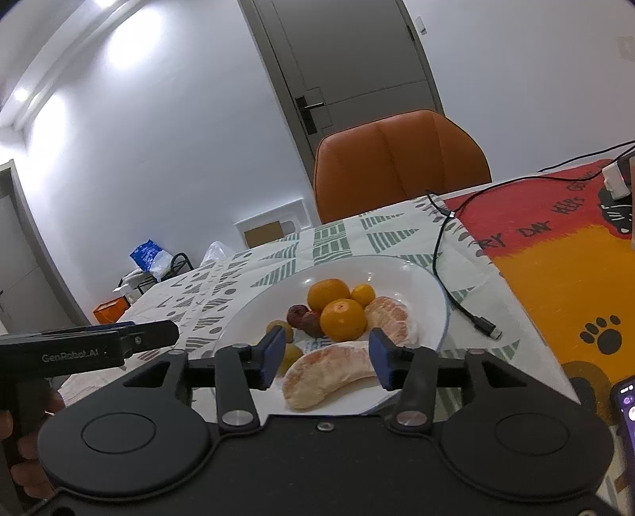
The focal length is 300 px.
How far away from the viewer does the spot at pixel (479,335) sit in millimeters?
~207 mm
Distance of the spot at pixel (392,328) from the lens in millimeters?
~223 mm
Please report the distance between the lens and the spot at pixel (176,86). Give it in millimeters.
~1440 mm
camera to the spot at pixel (406,398) distance pls
Give it in millimeters.
~64 mm
Distance of the spot at pixel (460,356) from camera < 100 mm? True or false?
False
780 mm: is the spot at pixel (132,155) farther than that from the camera? True or false?
True
So is the spot at pixel (339,75) further from the camera than 780 mm, would you say? True or false?
True
